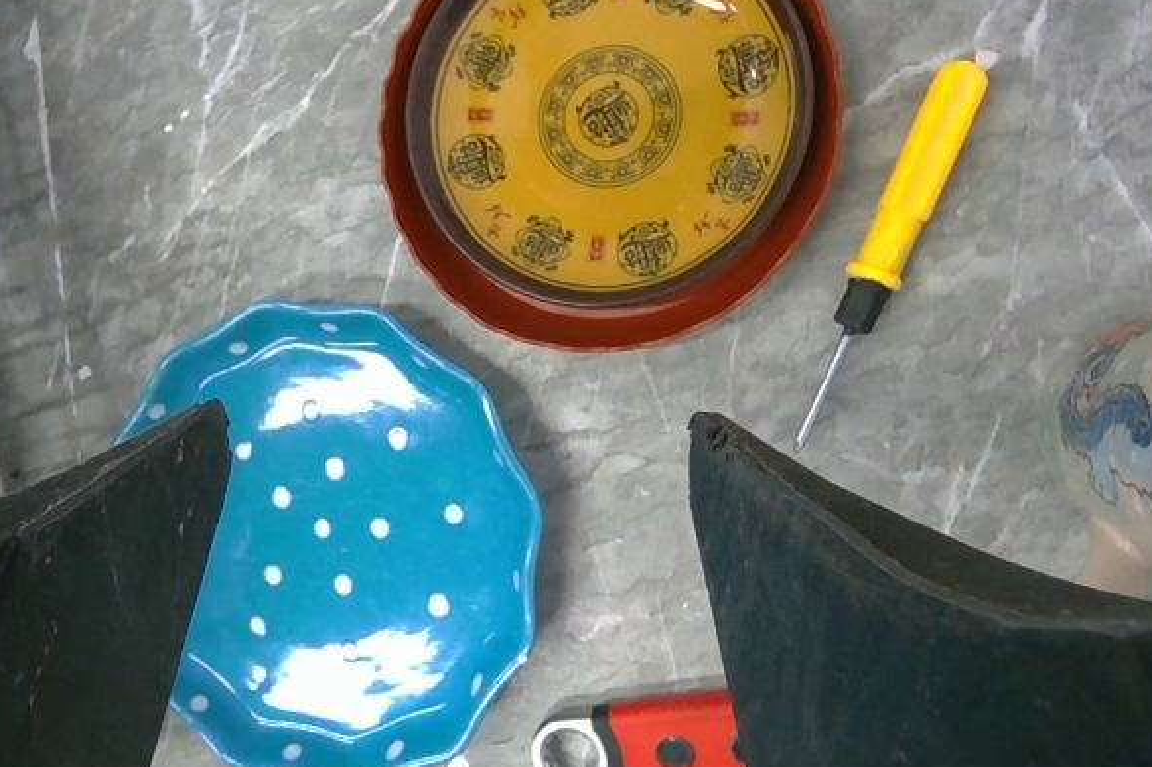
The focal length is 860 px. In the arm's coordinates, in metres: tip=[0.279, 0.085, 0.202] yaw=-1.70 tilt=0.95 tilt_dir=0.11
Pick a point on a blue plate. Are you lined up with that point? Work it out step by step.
Blue plate: pixel (361, 624)
Spot straight below the gripper: (625, 388)
Offset right in the image ≈ -0.107 m
Offset up in the image ≈ -0.098 m
Image right, in the arm's axes = (cos(yaw), sin(yaw)) = (cos(-1.70), sin(-1.70)) = (-0.129, -0.992)
Image up, in the arm's axes = (-sin(yaw), cos(yaw)) = (0.992, -0.129)
Move = offset right × image right + offset up × image up = -0.107 × (-0.129, -0.992) + (-0.098) × (0.992, -0.129) = (-0.083, 0.119) m
Target = tip + move = (0.279, 0.085) + (-0.083, 0.119) = (0.196, 0.204) m
Distance to move = √((-0.083)² + 0.119²) = 0.145 m
Lined up (within 0.02 m)? 0.145 ≥ 0.02, so no
